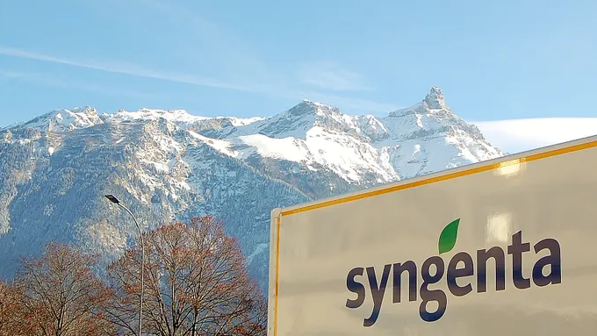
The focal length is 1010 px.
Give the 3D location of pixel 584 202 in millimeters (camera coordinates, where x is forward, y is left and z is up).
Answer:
(12096, -3448, -415)

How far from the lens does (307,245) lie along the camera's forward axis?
671 inches

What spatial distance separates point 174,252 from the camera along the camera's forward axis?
6631cm

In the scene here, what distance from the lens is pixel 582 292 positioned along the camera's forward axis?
12.0 metres

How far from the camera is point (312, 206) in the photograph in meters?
17.1

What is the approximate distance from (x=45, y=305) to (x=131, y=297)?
1160 cm

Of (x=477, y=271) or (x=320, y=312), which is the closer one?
(x=477, y=271)

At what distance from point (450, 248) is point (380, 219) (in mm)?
1719

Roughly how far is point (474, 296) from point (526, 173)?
185cm

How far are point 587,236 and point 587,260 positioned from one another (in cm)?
28

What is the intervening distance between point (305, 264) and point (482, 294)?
4315 mm

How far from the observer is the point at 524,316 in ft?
41.6

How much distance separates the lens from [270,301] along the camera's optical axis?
703 inches

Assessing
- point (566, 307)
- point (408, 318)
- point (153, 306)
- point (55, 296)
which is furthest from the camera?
point (55, 296)

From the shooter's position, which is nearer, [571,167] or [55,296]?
[571,167]

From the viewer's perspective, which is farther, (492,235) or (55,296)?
(55,296)

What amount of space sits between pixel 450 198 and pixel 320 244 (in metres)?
3.22

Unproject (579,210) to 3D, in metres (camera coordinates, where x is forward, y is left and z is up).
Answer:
(12.15, -3.40, -0.51)

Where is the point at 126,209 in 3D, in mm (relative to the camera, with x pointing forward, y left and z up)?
(48382, 8097, -1947)

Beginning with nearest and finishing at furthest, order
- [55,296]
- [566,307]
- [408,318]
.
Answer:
[566,307] < [408,318] < [55,296]

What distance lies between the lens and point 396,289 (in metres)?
14.9

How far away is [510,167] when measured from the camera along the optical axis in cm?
1332

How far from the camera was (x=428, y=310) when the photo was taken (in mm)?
14258
